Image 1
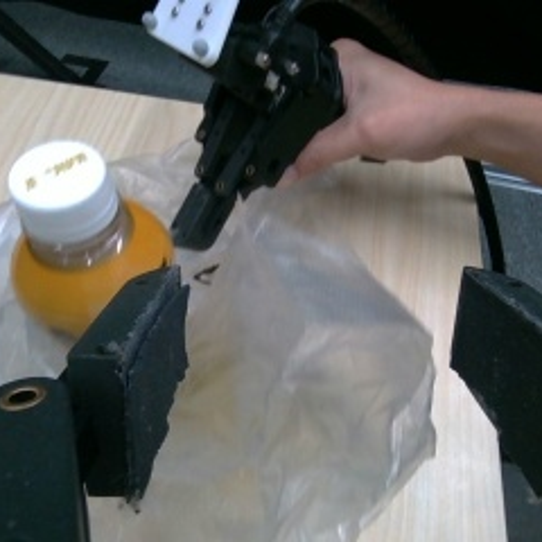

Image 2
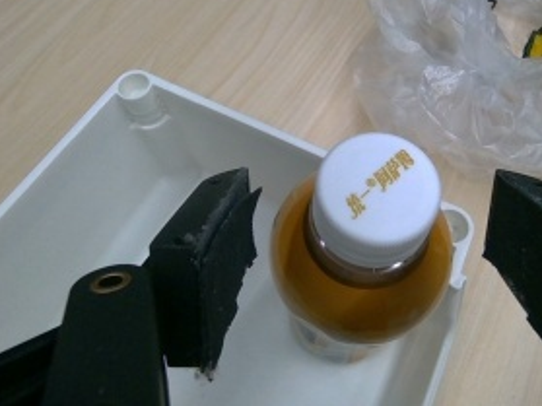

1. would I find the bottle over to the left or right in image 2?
right
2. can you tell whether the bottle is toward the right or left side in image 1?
left
